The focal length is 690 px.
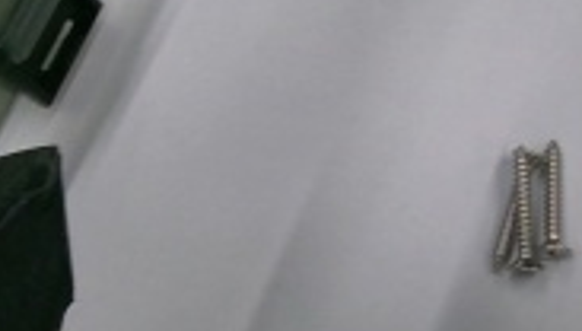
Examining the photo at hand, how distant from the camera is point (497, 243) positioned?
136 millimetres

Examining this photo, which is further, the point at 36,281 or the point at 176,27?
the point at 176,27

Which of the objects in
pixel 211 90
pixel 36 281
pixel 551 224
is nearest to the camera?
pixel 36 281

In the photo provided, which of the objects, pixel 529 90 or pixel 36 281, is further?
pixel 529 90

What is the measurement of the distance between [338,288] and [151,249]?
0.04m

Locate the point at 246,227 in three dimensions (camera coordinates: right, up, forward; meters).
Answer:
(-0.009, -0.013, 0.144)

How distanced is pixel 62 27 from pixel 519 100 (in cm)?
10.0

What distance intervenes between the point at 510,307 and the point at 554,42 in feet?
0.19

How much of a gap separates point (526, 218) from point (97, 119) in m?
0.10

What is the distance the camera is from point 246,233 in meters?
0.14

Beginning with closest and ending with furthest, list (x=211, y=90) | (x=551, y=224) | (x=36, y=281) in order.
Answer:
(x=36, y=281) → (x=551, y=224) → (x=211, y=90)

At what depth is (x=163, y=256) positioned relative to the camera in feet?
0.47

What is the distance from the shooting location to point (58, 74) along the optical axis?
5.94 inches

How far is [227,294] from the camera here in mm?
140

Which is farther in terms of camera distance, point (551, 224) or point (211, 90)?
point (211, 90)

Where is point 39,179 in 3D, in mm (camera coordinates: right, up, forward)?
(-30, -2, 84)

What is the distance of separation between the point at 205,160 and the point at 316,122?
2.5cm

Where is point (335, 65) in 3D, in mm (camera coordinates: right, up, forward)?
(10, 22, 153)

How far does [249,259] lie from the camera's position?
0.14 m

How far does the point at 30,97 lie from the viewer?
149mm

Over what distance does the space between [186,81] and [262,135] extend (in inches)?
0.87

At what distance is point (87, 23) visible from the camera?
155 millimetres

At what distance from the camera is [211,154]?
0.492ft
